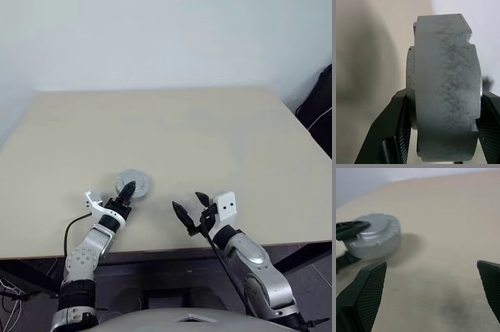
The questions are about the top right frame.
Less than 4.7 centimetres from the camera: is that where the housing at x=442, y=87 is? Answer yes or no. No
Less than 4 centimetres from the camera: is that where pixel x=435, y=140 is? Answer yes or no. No
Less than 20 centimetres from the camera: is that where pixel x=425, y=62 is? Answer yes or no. Yes
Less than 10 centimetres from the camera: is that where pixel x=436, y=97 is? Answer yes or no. Yes
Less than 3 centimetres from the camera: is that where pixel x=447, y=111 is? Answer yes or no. No
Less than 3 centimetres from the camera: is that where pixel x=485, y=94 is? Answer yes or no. No
